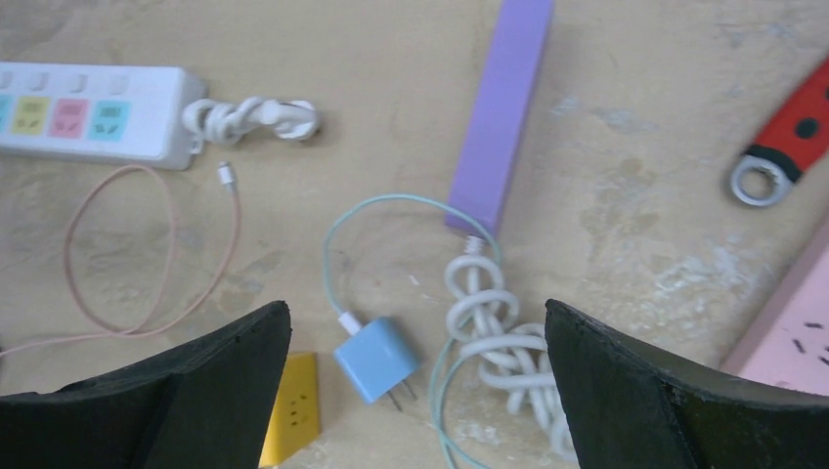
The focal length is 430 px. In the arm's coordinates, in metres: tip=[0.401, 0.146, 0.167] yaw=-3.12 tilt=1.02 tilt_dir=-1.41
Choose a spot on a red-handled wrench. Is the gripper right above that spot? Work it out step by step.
Red-handled wrench: pixel (790, 146)
Going straight down, the gripper lands at: (460, 319)
Gap right in the image ≈ 0.199 m
Gap up in the image ≈ 0.102 m
Image right, in the arm's axes = (cos(yaw), sin(yaw)) = (cos(-3.12), sin(-3.12)) = (-1.000, -0.022)
Image up, in the arm's axes = (-sin(yaw), cos(yaw)) = (0.022, -1.000)
Move = gap right × image right + gap up × image up = 0.199 × (-1.000, -0.022) + 0.102 × (0.022, -1.000) = (-0.197, -0.106) m
New position = tip + move = (0.401, 0.146) + (-0.197, -0.106) = (0.204, 0.040) m
Length of the move = √((-0.197)² + (-0.106)²) = 0.224 m
Lined up (within 0.02 m)? 0.224 ≥ 0.02, so no
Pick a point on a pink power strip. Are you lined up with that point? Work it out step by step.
Pink power strip: pixel (778, 357)
Going straight down, the gripper lands at: (460, 319)
Gap right in the image ≈ 0.172 m
Gap up in the image ≈ -0.021 m
Image right, in the arm's axes = (cos(yaw), sin(yaw)) = (cos(-3.12), sin(-3.12)) = (-1.000, -0.022)
Image up, in the arm's axes = (-sin(yaw), cos(yaw)) = (0.022, -1.000)
Move = gap right × image right + gap up × image up = 0.172 × (-1.000, -0.022) + (-0.021) × (0.022, -1.000) = (-0.172, 0.017) m
New position = tip + move = (0.401, 0.146) + (-0.172, 0.017) = (0.229, 0.163) m
Length of the move = √((-0.172)² + 0.017²) = 0.173 m
Lined up (within 0.02 m)? 0.173 ≥ 0.02, so no
